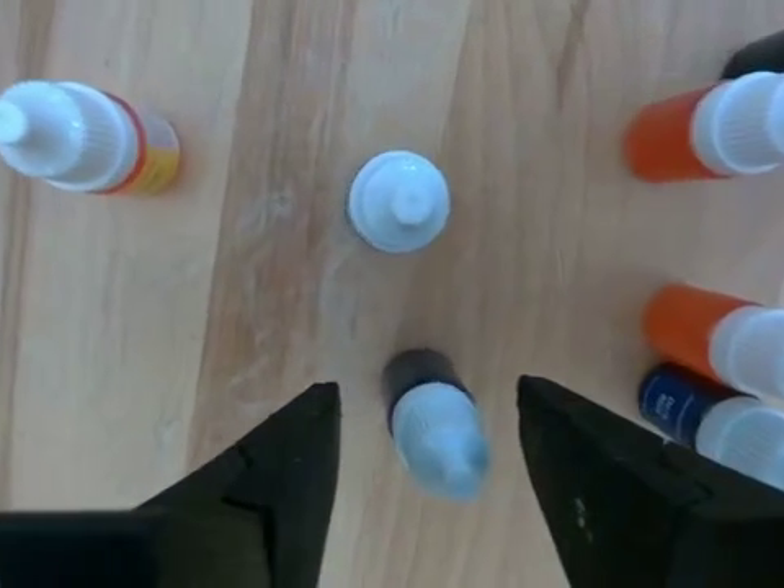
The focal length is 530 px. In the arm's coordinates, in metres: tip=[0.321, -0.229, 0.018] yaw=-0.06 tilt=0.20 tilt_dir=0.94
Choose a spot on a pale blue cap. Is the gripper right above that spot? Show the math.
Pale blue cap: at (432, 427)
Where the gripper would land: (425, 391)
Error right in the image ≈ -0.003 m
Error up in the image ≈ 0.002 m
Image right, in the arm's axes = (cos(yaw), sin(yaw)) = (cos(-0.06), sin(-0.06)) = (0.998, -0.060)
Image up, in the arm's axes = (-sin(yaw), cos(yaw)) = (0.060, 0.998)
Move = error right * image right + error up * image up = -0.003 * (0.998, -0.060) + 0.002 * (0.060, 0.998) = (-0.003, 0.002) m
Goal = tip + move = (0.321, -0.229) + (-0.003, 0.002) = (0.318, -0.227) m
Length of the move = sqrt((-0.003)^2 + 0.002^2) = 0.004 m
Lined up (within 0.02 m)? 0.004 < 0.02, so yes
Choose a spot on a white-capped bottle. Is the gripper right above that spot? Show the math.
White-capped bottle: at (399, 200)
Where the gripper would land: (425, 391)
Error right in the image ≈ -0.009 m
Error up in the image ≈ 0.040 m
Image right, in the arm's axes = (cos(yaw), sin(yaw)) = (cos(-0.06), sin(-0.06)) = (0.998, -0.060)
Image up, in the arm's axes = (-sin(yaw), cos(yaw)) = (0.060, 0.998)
Move = error right * image right + error up * image up = -0.009 * (0.998, -0.060) + 0.040 * (0.060, 0.998) = (-0.007, 0.040) m
Goal = tip + move = (0.321, -0.229) + (-0.007, 0.040) = (0.314, -0.189) m
Length of the move = sqrt((-0.007)^2 + 0.040^2) = 0.041 m
Lined up (within 0.02 m)? 0.041 >= 0.02, so no
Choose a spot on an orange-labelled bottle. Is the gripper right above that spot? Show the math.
Orange-labelled bottle: at (79, 139)
Where the gripper would land: (425, 391)
Error right in the image ≈ -0.057 m
Error up in the image ≈ 0.049 m
Image right, in the arm's axes = (cos(yaw), sin(yaw)) = (cos(-0.06), sin(-0.06)) = (0.998, -0.060)
Image up, in the arm's axes = (-sin(yaw), cos(yaw)) = (0.060, 0.998)
Move = error right * image right + error up * image up = -0.057 * (0.998, -0.060) + 0.049 * (0.060, 0.998) = (-0.054, 0.052) m
Goal = tip + move = (0.321, -0.229) + (-0.054, 0.052) = (0.267, -0.177) m
Length of the move = sqrt((-0.054)^2 + 0.052^2) = 0.075 m
Lined up (within 0.02 m)? 0.075 >= 0.02, so no
